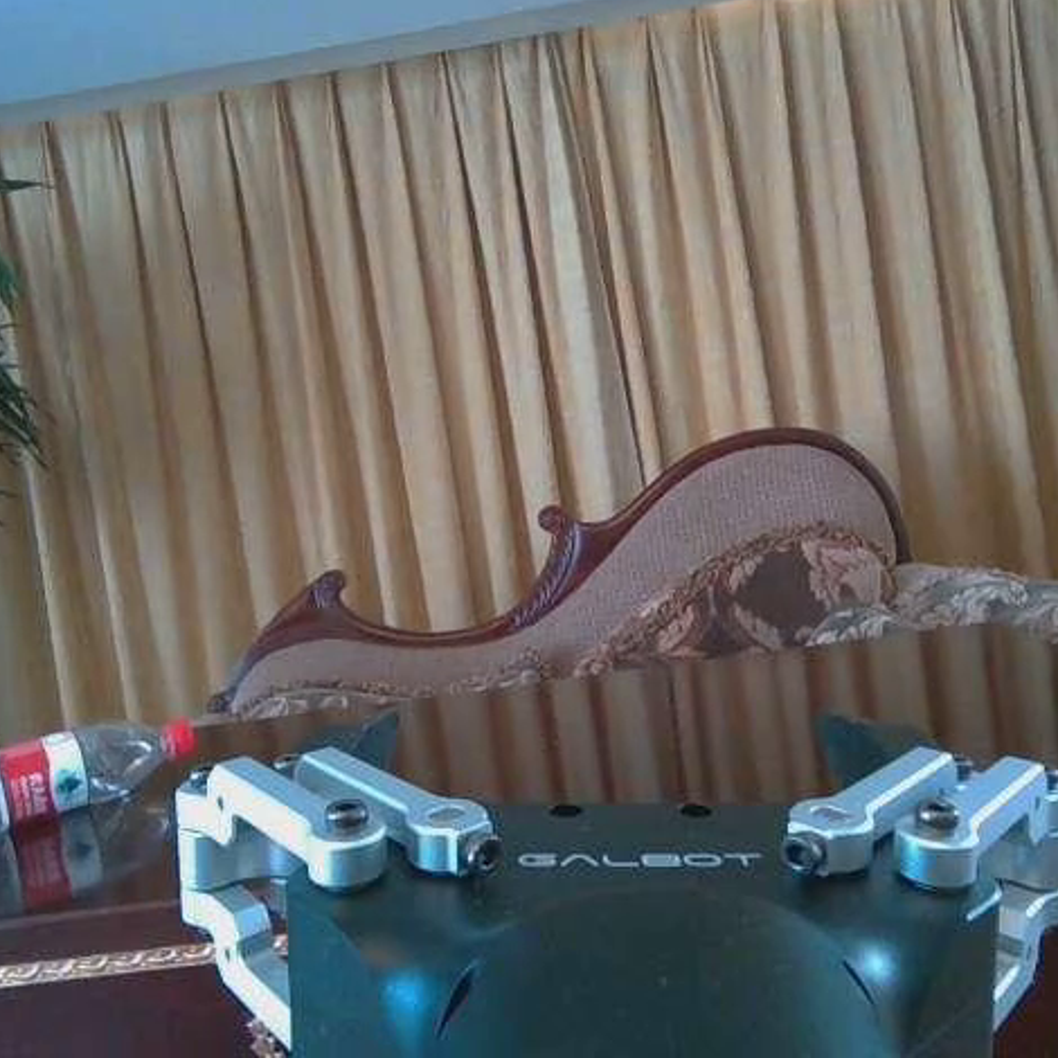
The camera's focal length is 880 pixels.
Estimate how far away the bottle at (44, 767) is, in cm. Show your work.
Physical span ≈ 6.2 cm
Opposite edges: (37, 740), (57, 814)
Span in pixels = √((57 - 37)² + (814 - 740)²) = 77 px
Depth = focal length × physical span / span in pixels = 880 × 6.2 / 77 = 70.9 cm
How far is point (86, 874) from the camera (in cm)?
56.7
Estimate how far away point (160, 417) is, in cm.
265.1
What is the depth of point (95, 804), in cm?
69.9
